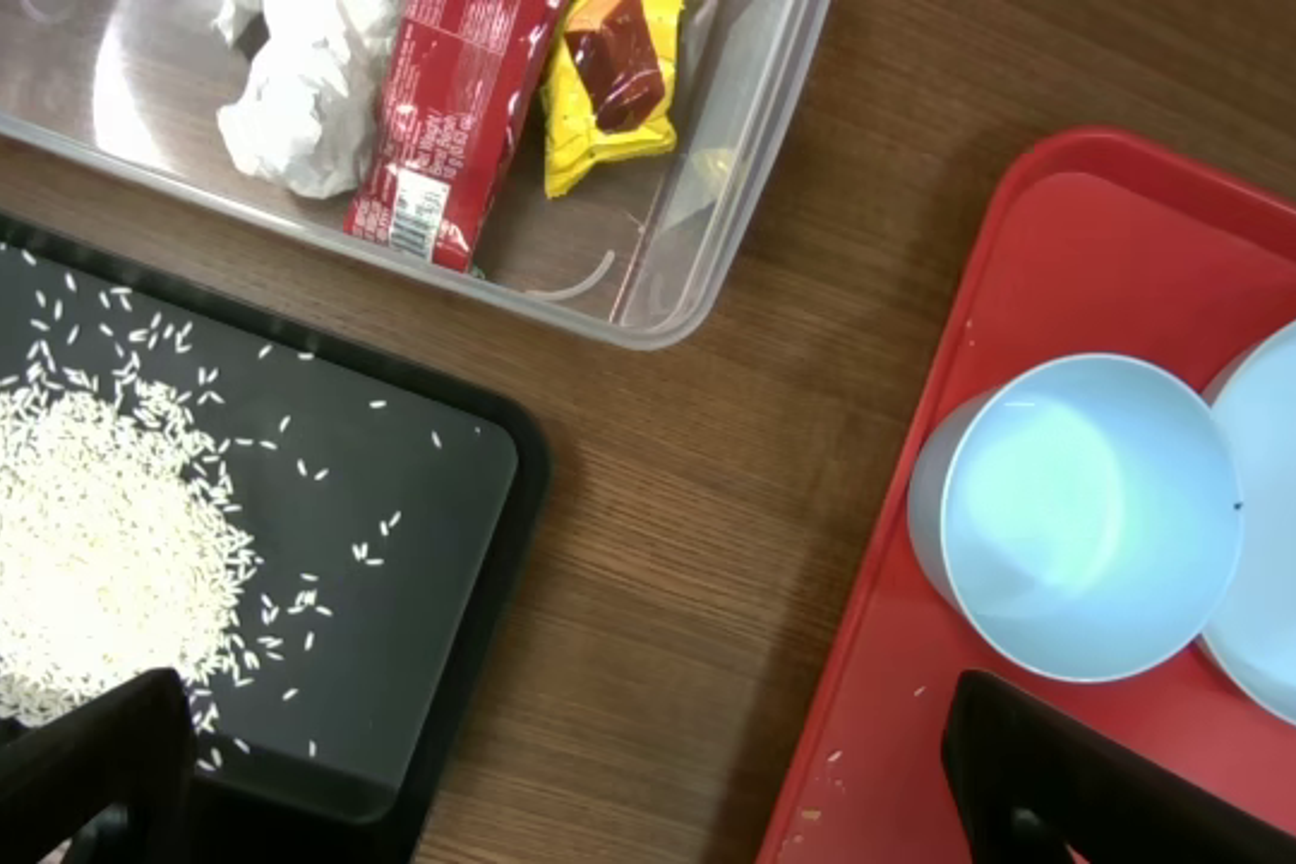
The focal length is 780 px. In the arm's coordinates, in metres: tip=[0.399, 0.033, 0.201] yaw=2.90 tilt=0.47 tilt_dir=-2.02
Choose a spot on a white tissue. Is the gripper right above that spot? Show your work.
White tissue: at (298, 128)
Going straight down, the gripper lands at: (519, 522)
Offset right in the image ≈ -0.070 m
Offset up in the image ≈ 0.126 m
Image right, in the arm's axes = (cos(yaw), sin(yaw)) = (cos(2.90), sin(2.90)) = (-0.971, 0.239)
Image up, in the arm's axes = (-sin(yaw), cos(yaw)) = (-0.239, -0.971)
Move = offset right × image right + offset up × image up = -0.070 × (-0.971, 0.239) + 0.126 × (-0.239, -0.971) = (0.038, -0.139) m
New position = tip + move = (0.399, 0.033) + (0.038, -0.139) = (0.437, -0.106) m
Distance to move = √(0.038² + (-0.139)²) = 0.144 m
Lined up (within 0.02 m)? 0.144 ≥ 0.02, so no
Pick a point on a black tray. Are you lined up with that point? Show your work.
Black tray: at (337, 805)
Going straight down, the gripper lands at: (519, 522)
Offset right in the image ≈ -0.069 m
Offset up in the image ≈ -0.109 m
Image right, in the arm's axes = (cos(yaw), sin(yaw)) = (cos(2.90), sin(2.90)) = (-0.971, 0.239)
Image up, in the arm's axes = (-sin(yaw), cos(yaw)) = (-0.239, -0.971)
Move = offset right × image right + offset up × image up = -0.069 × (-0.971, 0.239) + (-0.109) × (-0.239, -0.971) = (0.093, 0.089) m
New position = tip + move = (0.399, 0.033) + (0.093, 0.089) = (0.492, 0.122) m
Distance to move = √(0.093² + 0.089²) = 0.129 m
Lined up (within 0.02 m)? 0.129 ≥ 0.02, so no
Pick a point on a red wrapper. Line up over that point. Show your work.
Red wrapper: at (474, 44)
Going straight down, the gripper lands at: (519, 522)
Offset right in the image ≈ -0.017 m
Offset up in the image ≈ 0.158 m
Image right, in the arm's axes = (cos(yaw), sin(yaw)) = (cos(2.90), sin(2.90)) = (-0.971, 0.239)
Image up, in the arm's axes = (-sin(yaw), cos(yaw)) = (-0.239, -0.971)
Move = offset right × image right + offset up × image up = -0.017 × (-0.971, 0.239) + 0.158 × (-0.239, -0.971) = (-0.021, -0.157) m
New position = tip + move = (0.399, 0.033) + (-0.021, -0.157) = (0.378, -0.124) m
Distance to move = √((-0.021)² + (-0.157)²) = 0.158 m
Already lined up (within 0.02 m)? 0.158 ≥ 0.02, so no
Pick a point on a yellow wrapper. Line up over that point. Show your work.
Yellow wrapper: at (582, 145)
Going straight down, the gripper lands at: (519, 522)
Offset right in the image ≈ 0.020 m
Offset up in the image ≈ 0.137 m
Image right, in the arm's axes = (cos(yaw), sin(yaw)) = (cos(2.90), sin(2.90)) = (-0.971, 0.239)
Image up, in the arm's axes = (-sin(yaw), cos(yaw)) = (-0.239, -0.971)
Move = offset right × image right + offset up × image up = 0.020 × (-0.971, 0.239) + 0.137 × (-0.239, -0.971) = (-0.052, -0.128) m
New position = tip + move = (0.399, 0.033) + (-0.052, -0.128) = (0.347, -0.095) m
Distance to move = √((-0.052)² + (-0.128)²) = 0.138 m
Already lined up (within 0.02 m)? 0.138 ≥ 0.02, so no
